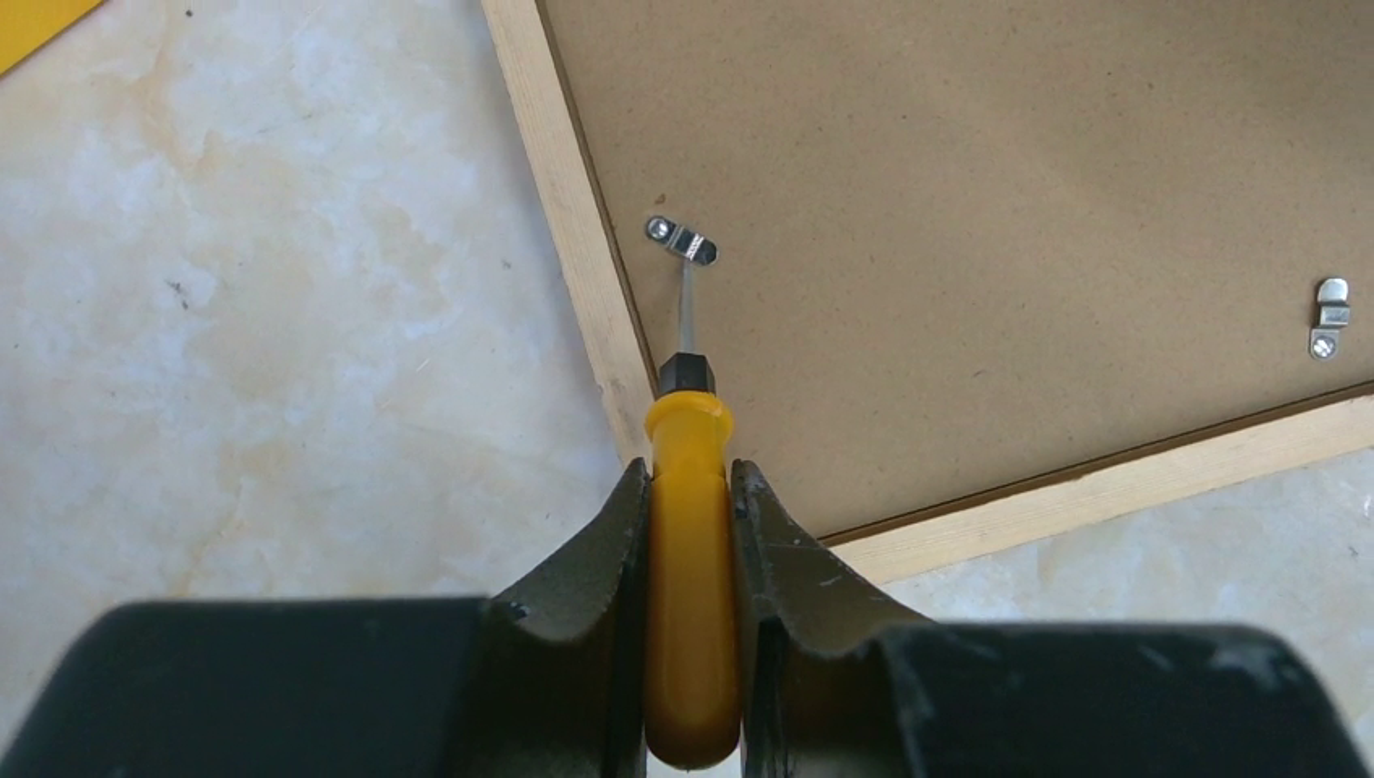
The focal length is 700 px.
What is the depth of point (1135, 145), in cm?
19.8
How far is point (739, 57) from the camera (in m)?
0.201
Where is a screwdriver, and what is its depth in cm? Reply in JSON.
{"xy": [689, 422], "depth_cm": 14.4}
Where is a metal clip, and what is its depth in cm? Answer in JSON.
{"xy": [1332, 292], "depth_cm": 19.8}
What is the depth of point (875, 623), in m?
0.076
